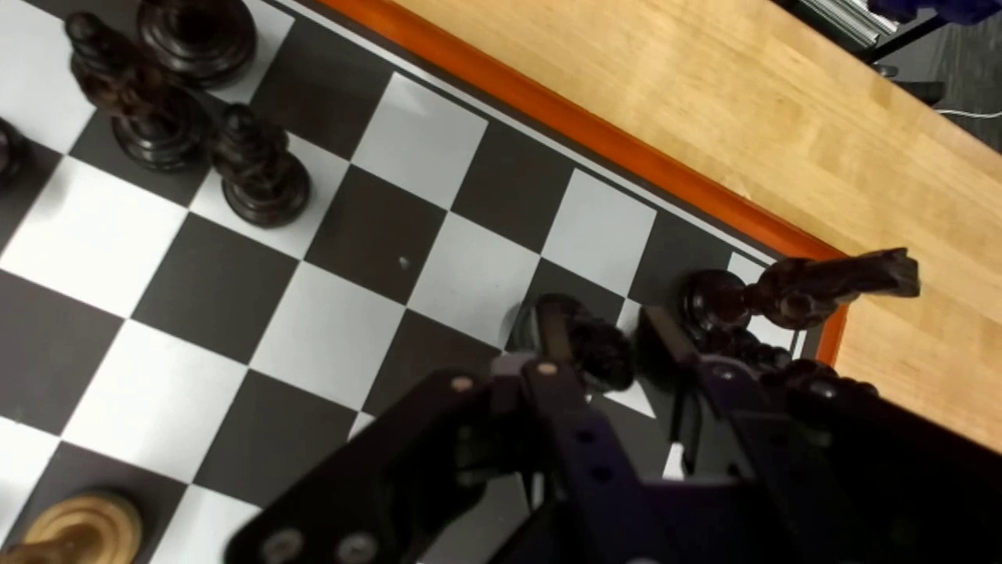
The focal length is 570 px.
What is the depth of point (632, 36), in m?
0.270
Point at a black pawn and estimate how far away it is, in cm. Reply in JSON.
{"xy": [266, 178], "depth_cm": 15.7}
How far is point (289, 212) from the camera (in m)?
0.195
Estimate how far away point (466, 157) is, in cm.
22.1
